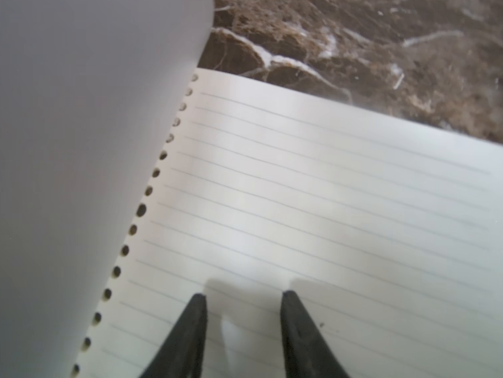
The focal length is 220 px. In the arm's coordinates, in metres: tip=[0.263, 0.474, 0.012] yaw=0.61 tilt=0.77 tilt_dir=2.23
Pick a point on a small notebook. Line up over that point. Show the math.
Small notebook: at (338, 202)
Where the gripper would land: (245, 302)
Offset right in the picture ≈ 0.048 m
Offset up in the picture ≈ 0.043 m
Picture right, in the arm's axes = (cos(yaw), sin(yaw)) = (cos(0.61), sin(0.61)) = (0.820, 0.573)
Picture up, in the arm's axes = (-sin(yaw), cos(yaw)) = (-0.573, 0.820)
Move = offset right × picture right + offset up × picture up = 0.048 × (0.820, 0.573) + 0.043 × (-0.573, 0.820) = (0.015, 0.063) m
Target = tip + move = (0.263, 0.474) + (0.015, 0.063) = (0.278, 0.537) m
Length of the move = √(0.015² + 0.063²) = 0.065 m
Lined up before the move (within 0.02 m)? 0.065 ≥ 0.02, so no
